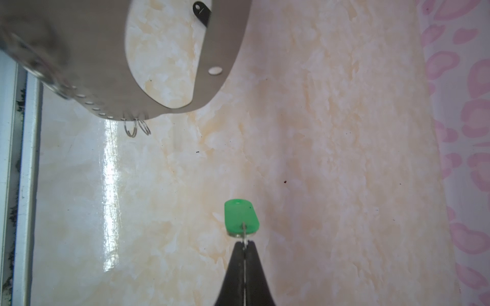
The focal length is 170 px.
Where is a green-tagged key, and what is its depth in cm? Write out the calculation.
Location: (239, 208)
Edge pixels: (224, 218), (256, 215)
Span in pixels = sqrt((256 - 224)^2 + (218 - 215)^2) = 32 px
Physical span: about 2.1 cm
Distance from the camera = focal length * physical span / span in pixels = 170 * 2.1 / 32 = 11.2 cm
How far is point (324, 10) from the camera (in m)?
0.334
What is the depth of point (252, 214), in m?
0.116
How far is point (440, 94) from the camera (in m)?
0.414
